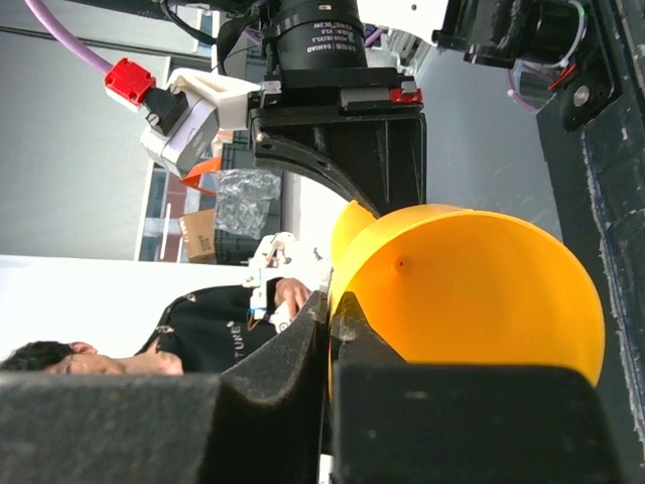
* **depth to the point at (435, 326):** 0.19 m
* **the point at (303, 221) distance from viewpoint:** 2.33 m
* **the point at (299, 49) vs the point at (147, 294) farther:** the point at (147, 294)
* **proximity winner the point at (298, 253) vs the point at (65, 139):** the point at (298, 253)
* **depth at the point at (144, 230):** 2.61 m
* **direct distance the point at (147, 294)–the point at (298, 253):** 1.29 m
